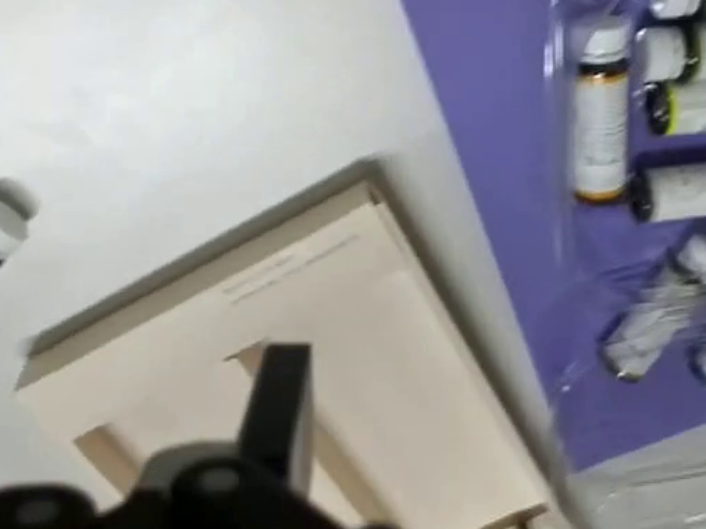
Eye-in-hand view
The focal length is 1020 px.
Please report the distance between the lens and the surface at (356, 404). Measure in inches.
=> 20.5 inches
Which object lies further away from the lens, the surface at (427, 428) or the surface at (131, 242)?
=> The surface at (427, 428)
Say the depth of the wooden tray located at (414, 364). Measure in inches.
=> 20.1 inches
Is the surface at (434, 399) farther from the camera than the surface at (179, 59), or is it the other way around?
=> The surface at (434, 399)
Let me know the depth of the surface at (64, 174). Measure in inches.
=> 17.3 inches
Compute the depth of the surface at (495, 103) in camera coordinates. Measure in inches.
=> 17.5 inches
